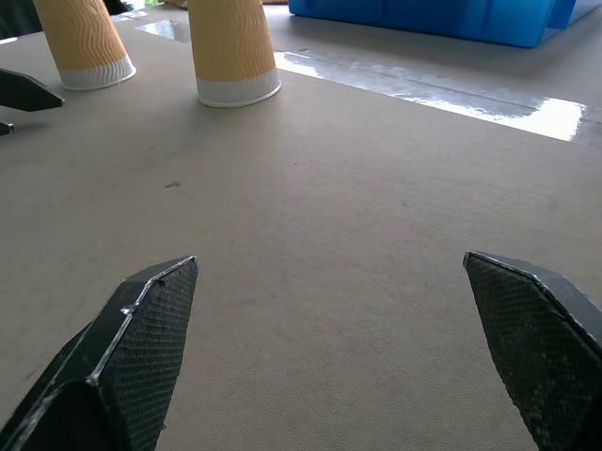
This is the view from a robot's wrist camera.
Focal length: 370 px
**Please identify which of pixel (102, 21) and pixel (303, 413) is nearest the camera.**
pixel (303, 413)

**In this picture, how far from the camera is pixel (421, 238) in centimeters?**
approx. 16.6 cm

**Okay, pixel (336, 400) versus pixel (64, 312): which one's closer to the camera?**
pixel (336, 400)

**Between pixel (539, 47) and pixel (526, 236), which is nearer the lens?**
pixel (526, 236)

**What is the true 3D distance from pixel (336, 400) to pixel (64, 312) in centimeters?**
approx. 11.9 cm

